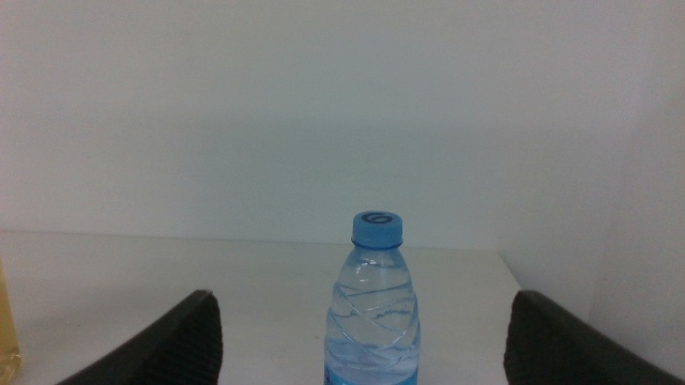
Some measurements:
Robot, how far are your fingertips from the narrow cap? I need it in cm. 18.1 cm
How much should the claw move across and up or down to aim at the bottle seen at [371, 342]? I need it in cm. Right: 1.3 cm, then down: 11.6 cm
How far does the arm still need to advance before the fingertips are even with the bottle seen at [371, 342]? I need it in cm. 14.8 cm
